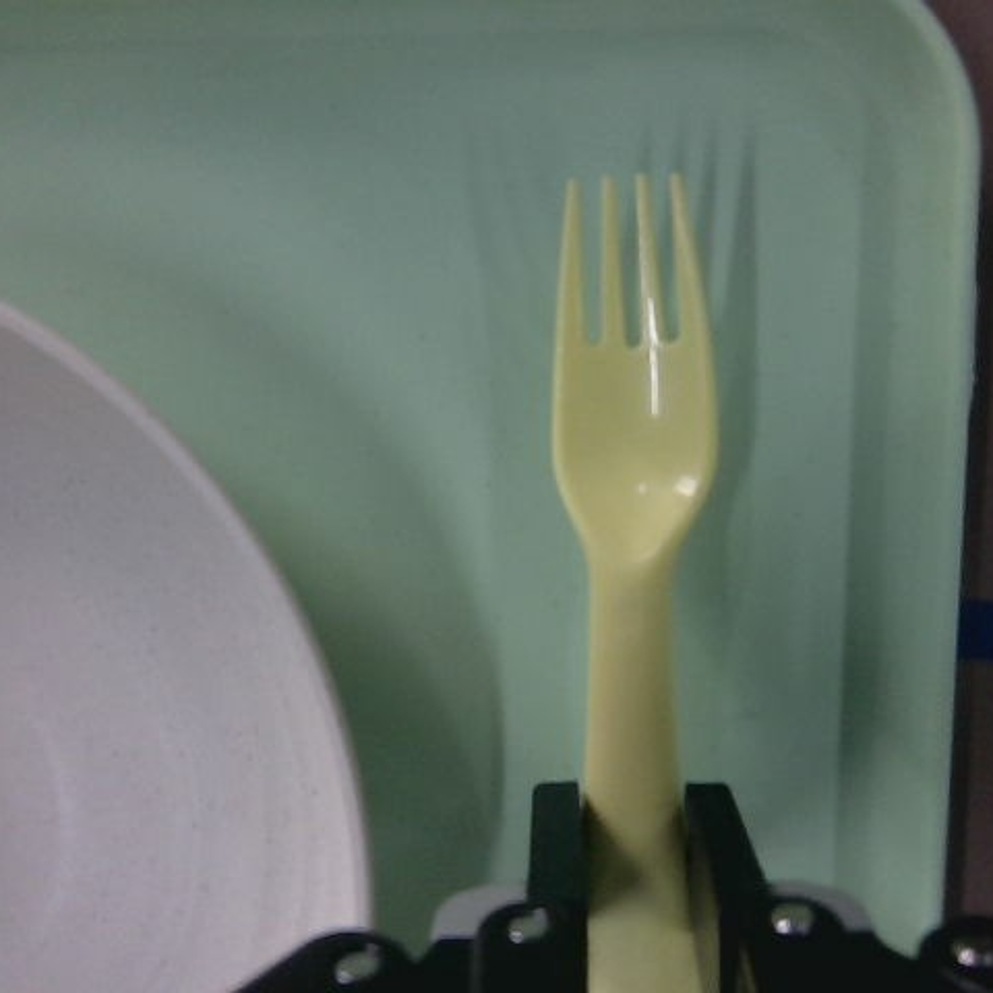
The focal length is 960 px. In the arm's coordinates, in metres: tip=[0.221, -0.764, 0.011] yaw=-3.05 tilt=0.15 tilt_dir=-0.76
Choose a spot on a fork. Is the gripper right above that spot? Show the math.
Fork: at (632, 402)
Spot straight below the gripper: (632, 845)
Gap right in the picture ≈ 0.002 m
Gap up in the picture ≈ 0.074 m
Picture right, in the arm's axes = (cos(yaw), sin(yaw)) = (cos(-3.05), sin(-3.05)) = (-0.996, -0.091)
Picture up, in the arm's axes = (-sin(yaw), cos(yaw)) = (0.091, -0.996)
Move = gap right · picture right + gap up · picture up = 0.002 · (-0.996, -0.091) + 0.074 · (0.091, -0.996) = (0.005, -0.074) m
Target = tip + move = (0.221, -0.764) + (0.005, -0.074) = (0.226, -0.838) m
Distance to move = √(0.005² + (-0.074)²) = 0.074 m
Lined up (within 0.02 m)? 0.074 ≥ 0.02, so no
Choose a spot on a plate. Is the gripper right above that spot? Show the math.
Plate: at (127, 795)
Spot straight below the gripper: (632, 845)
Gap right in the picture ≈ -0.090 m
Gap up in the picture ≈ 0.007 m
Picture right, in the arm's axes = (cos(yaw), sin(yaw)) = (cos(-3.05), sin(-3.05)) = (-0.996, -0.091)
Picture up, in the arm's axes = (-sin(yaw), cos(yaw)) = (0.091, -0.996)
Move = gap right · picture right + gap up · picture up = -0.090 · (-0.996, -0.091) + 0.007 · (0.091, -0.996) = (0.090, 0.001) m
Target = tip + move = (0.221, -0.764) + (0.090, 0.001) = (0.311, -0.763) m
Distance to move = √(0.090² + 0.001²) = 0.090 m
Lined up (within 0.02 m)? 0.090 ≥ 0.02, so no
